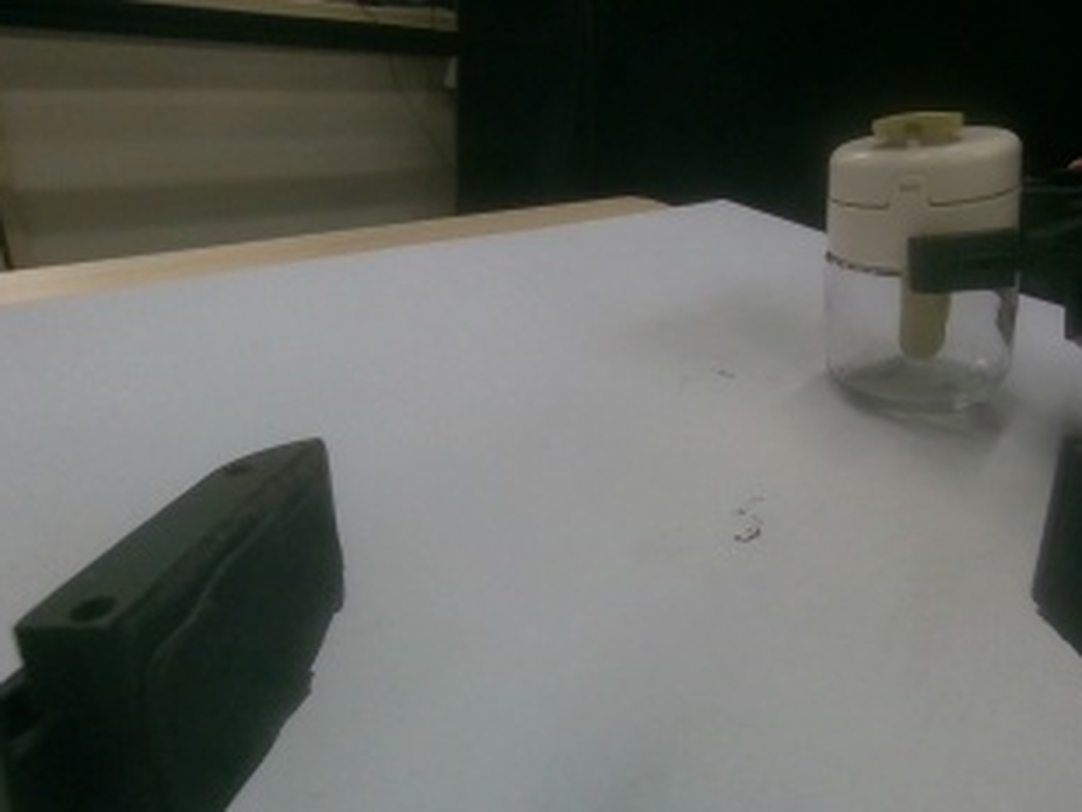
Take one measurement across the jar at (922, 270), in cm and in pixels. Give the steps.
Real span ≈ 12.8 cm
Endpoints: (922, 113), (922, 407)
Span in the image = 407 - 113 = 294 px
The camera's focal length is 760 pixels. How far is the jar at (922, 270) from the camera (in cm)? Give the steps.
Depth = focal length × real span / span in the image = 760 × 12.8 / 294 = 33.1 cm
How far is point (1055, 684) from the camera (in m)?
0.222
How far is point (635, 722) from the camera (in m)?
0.189
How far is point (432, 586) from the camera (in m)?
0.220
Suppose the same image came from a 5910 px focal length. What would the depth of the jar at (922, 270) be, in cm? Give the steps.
Depth = focal length × real span / span in the image = 5910 × 12.8 / 294 = 257.3 cm
